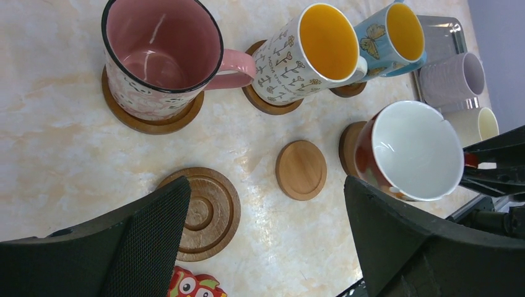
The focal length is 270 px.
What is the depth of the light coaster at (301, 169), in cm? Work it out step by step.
True size ≈ 8.9 cm
Edge pixels: (300, 140), (300, 200)
Apparent size = 200 - 140 = 60 px
Depth = focal length × true size / apparent size = 270 × 8.9 / 60 = 40.0 cm
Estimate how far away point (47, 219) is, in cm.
25.4
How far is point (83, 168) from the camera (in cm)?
27.2
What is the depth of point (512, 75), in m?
0.725
